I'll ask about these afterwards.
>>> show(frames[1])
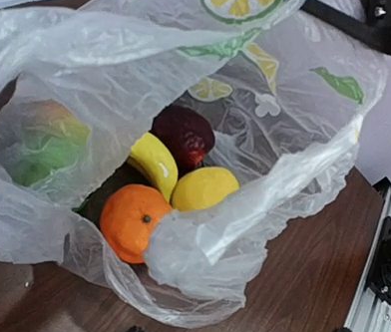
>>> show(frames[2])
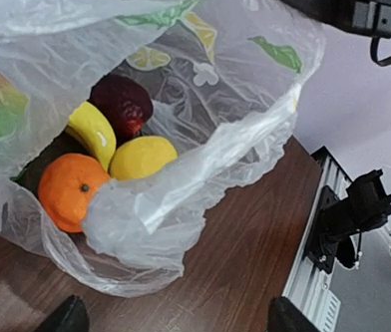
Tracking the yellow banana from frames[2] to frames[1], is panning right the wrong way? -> No.
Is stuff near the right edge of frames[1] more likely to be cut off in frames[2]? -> No.
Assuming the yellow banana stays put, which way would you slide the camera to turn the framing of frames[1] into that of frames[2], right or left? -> Right.
